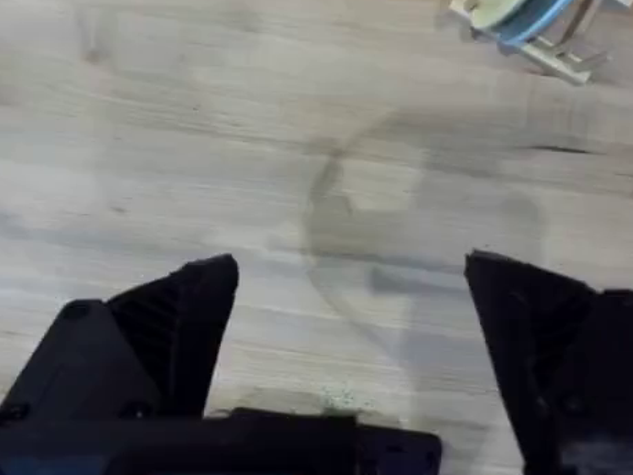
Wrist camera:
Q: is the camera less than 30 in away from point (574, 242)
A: yes
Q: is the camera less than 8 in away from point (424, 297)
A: no
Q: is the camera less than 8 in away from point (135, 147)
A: no
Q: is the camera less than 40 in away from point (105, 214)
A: yes
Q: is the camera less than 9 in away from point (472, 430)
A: no
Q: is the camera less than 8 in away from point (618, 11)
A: no
